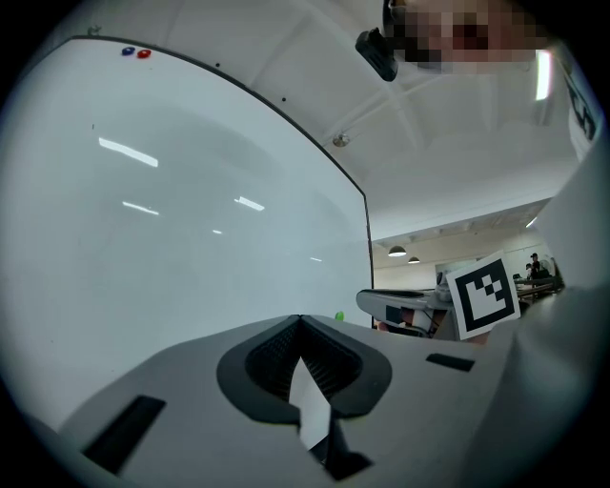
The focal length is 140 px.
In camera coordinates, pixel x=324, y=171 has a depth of 376 mm.
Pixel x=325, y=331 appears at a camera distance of 77 mm.
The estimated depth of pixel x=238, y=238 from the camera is 184 mm.
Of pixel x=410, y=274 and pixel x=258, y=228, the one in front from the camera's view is pixel x=258, y=228.
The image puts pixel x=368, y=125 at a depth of 1340 mm.
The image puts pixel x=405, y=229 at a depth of 2130 mm.
